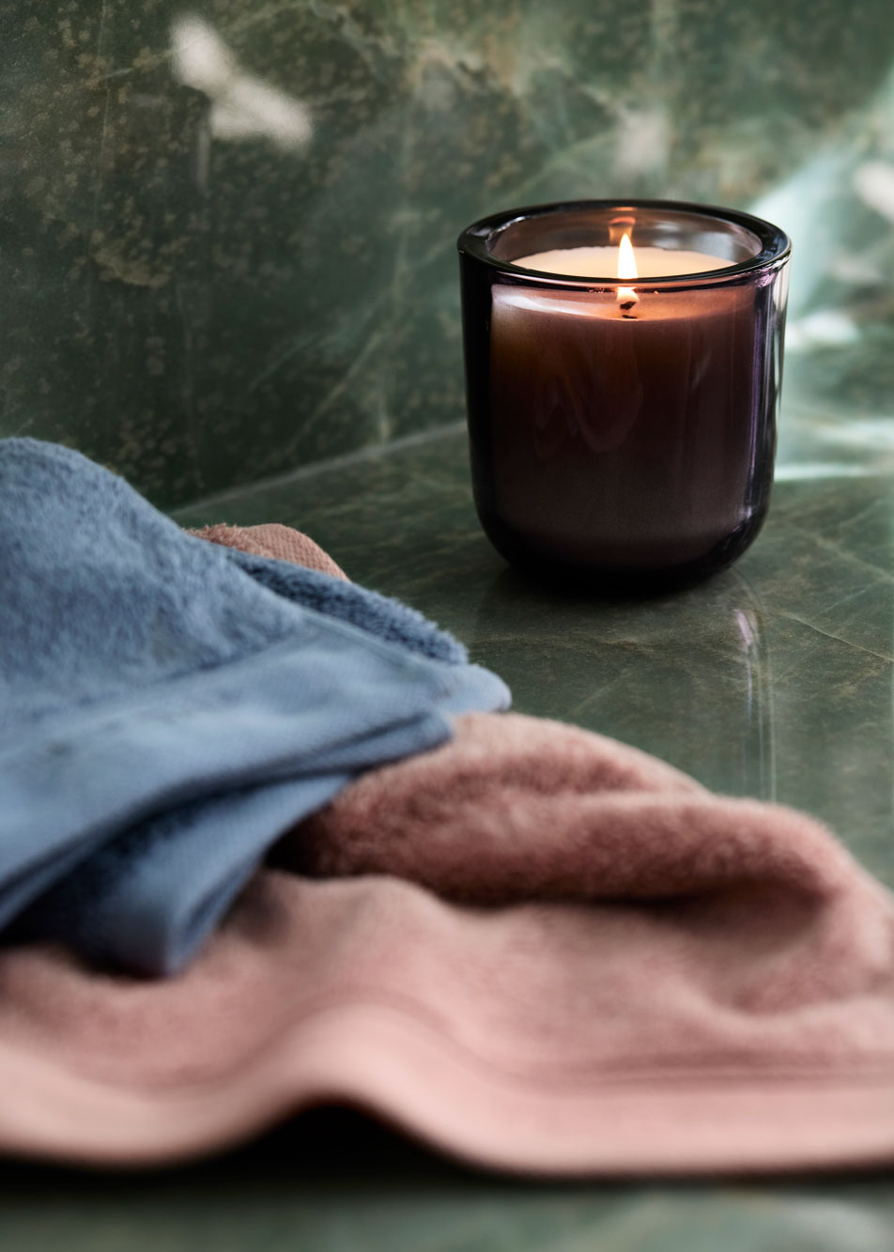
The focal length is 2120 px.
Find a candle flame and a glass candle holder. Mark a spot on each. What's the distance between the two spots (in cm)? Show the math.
Candle flame: at (626, 270), depth: about 52.9 cm
Glass candle holder: at (624, 384), depth: about 50.9 cm
Offset across the image: about 3.1 cm
Depth offset = 52.9 - 50.9 = 2.0 cm
Distance = sqrt(offset across the image^2 + depth offset^2) = sqrt(3.1^2 + 2.0^2) = 3.7 cm
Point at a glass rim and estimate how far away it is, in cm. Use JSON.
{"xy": [702, 278], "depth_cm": 50.0}
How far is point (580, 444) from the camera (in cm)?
51.9
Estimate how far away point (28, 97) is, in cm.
53.2
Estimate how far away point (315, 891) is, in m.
0.413
